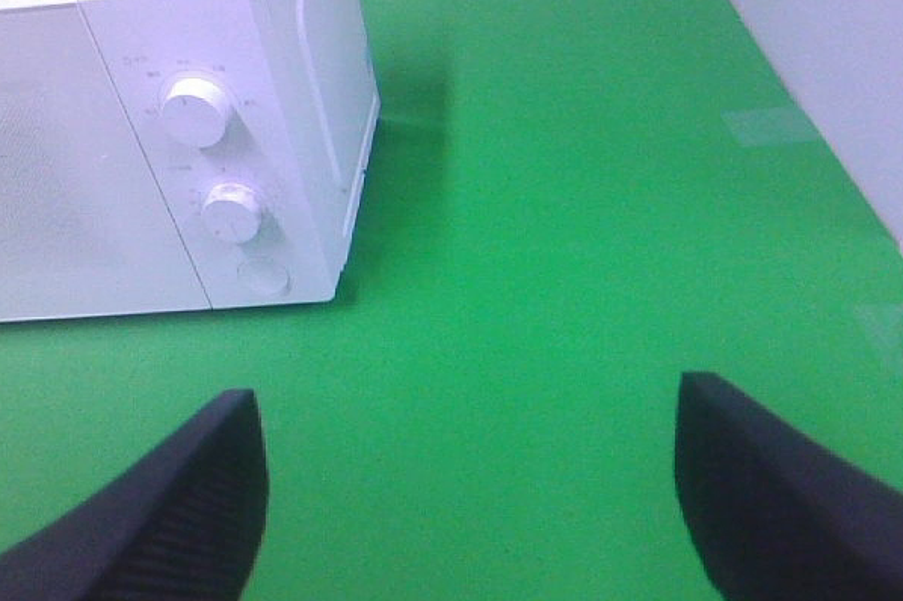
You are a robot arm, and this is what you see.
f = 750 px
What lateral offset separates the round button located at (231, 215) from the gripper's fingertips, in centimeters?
13.4 left
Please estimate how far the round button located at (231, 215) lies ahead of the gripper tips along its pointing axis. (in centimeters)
35.2
